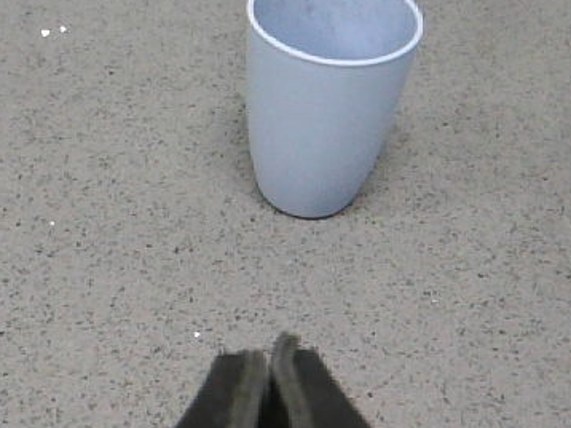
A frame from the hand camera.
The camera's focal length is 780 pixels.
the depth at the surface at (568, 387)? Use centimetres. Roughly is fine. Spell it out.
Thirty-five centimetres.
Tell me the distance from the viewpoint to the surface at (212, 254). Use centimetres. Roughly is fine. Spell it out.
Thirty-eight centimetres.
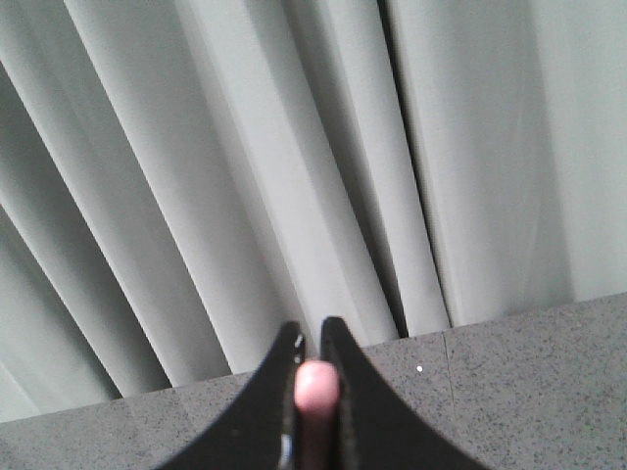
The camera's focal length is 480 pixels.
the depth at the surface at (558, 448)? Use centimetres. Roughly is fine. Spell it out.
Thirty-one centimetres.
Tell me the distance from the viewpoint to the surface at (389, 448). Use centimetres. Roughly is fine. Spell it out.
Six centimetres.
